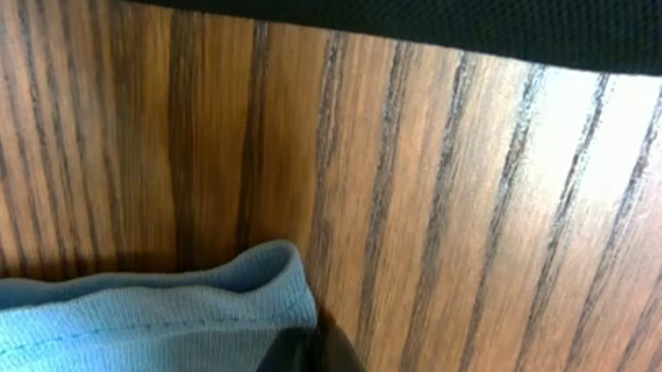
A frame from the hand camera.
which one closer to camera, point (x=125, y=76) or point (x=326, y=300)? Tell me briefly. For point (x=125, y=76) versus point (x=326, y=300), closer to the camera is point (x=125, y=76).
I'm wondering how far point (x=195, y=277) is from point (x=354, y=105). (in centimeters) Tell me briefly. Taking depth into account, point (x=354, y=105) and point (x=195, y=277) are 3.8 centimeters apart.
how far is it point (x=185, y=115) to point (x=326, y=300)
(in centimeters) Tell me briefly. Taking depth into account, point (x=185, y=115) and point (x=326, y=300) are 4.0 centimeters apart.
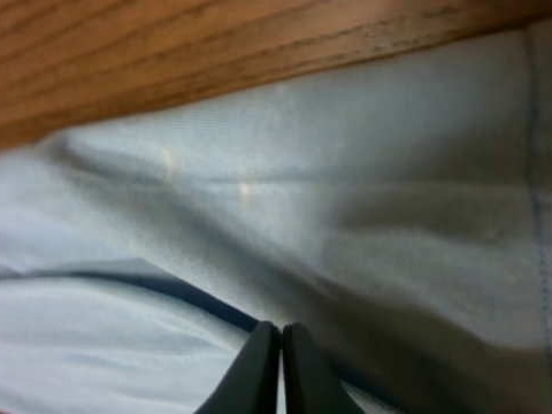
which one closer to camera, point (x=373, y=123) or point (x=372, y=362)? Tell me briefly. For point (x=373, y=123) versus point (x=372, y=362), closer to the camera is point (x=373, y=123).
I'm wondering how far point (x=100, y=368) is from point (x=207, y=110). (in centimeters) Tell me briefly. Taking depth into account, point (x=207, y=110) and point (x=100, y=368) are 17.8 centimeters apart.
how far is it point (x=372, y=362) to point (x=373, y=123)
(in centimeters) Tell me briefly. Taking depth into account, point (x=372, y=362) and point (x=373, y=123) are 8.6 centimeters apart.
